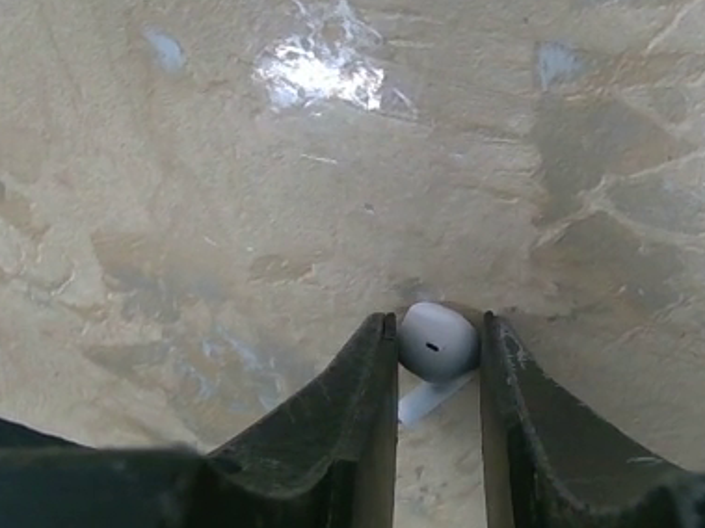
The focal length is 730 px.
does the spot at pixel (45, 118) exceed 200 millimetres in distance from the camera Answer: No.
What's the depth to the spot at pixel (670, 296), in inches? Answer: The spot at pixel (670, 296) sits about 5.3 inches away.
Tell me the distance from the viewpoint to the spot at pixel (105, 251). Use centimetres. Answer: The depth is 17.3 centimetres.
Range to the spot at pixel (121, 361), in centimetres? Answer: About 18.5 centimetres from the camera.
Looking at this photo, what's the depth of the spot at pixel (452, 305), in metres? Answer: The camera is 0.150 metres from the spot at pixel (452, 305).
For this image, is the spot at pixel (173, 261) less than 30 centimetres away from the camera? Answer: Yes.
